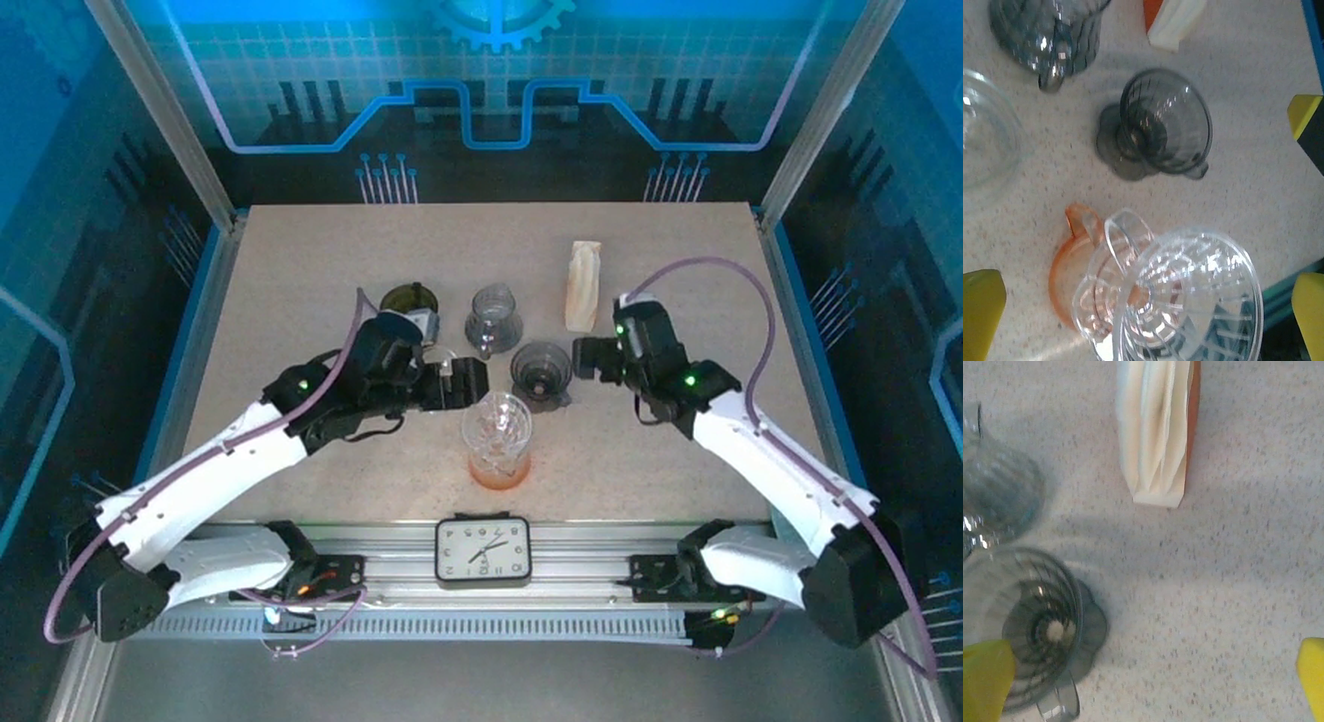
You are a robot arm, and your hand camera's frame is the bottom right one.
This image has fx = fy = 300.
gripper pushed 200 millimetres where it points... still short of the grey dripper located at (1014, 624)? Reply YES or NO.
NO.
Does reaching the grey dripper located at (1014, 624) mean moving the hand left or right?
Left.
